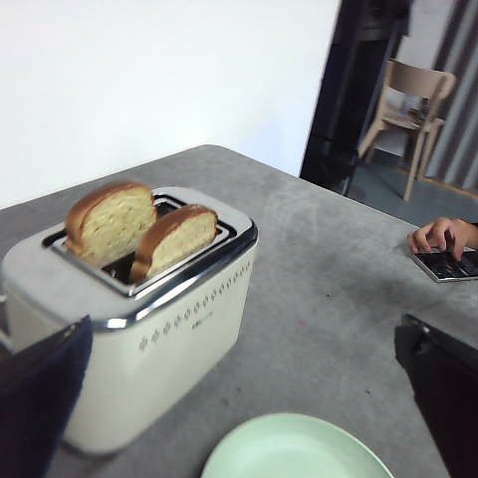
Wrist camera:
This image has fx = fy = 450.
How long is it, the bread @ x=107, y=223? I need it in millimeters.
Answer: 101
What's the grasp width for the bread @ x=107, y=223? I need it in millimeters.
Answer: 66
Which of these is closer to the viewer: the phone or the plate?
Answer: plate
